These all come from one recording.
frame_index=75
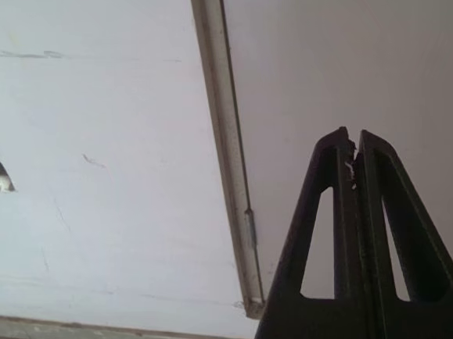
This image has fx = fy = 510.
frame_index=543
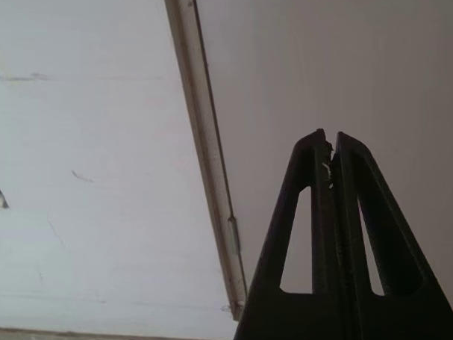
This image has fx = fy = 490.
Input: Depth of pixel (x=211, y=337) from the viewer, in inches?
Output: 47.6
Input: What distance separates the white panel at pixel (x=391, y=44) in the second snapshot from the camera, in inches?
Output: 26.2
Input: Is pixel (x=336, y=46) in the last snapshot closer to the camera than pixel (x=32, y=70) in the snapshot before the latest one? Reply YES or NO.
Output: YES
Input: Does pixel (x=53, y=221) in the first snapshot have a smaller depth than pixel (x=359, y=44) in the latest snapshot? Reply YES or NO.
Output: NO
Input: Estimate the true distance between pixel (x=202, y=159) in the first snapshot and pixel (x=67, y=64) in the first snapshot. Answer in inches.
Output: 9.6
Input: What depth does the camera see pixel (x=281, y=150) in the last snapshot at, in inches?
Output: 32.3
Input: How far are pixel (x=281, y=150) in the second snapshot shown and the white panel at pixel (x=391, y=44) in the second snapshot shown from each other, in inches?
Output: 9.9
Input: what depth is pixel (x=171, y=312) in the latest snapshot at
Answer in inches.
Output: 45.5
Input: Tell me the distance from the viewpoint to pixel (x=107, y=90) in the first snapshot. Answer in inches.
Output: 31.6
